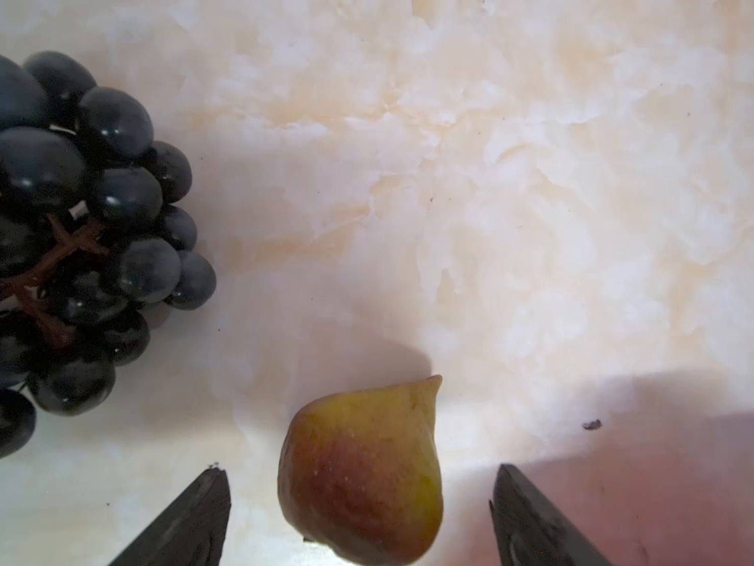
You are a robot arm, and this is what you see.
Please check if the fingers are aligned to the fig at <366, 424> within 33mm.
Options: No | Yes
Yes
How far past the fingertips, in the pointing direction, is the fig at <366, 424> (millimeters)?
6mm
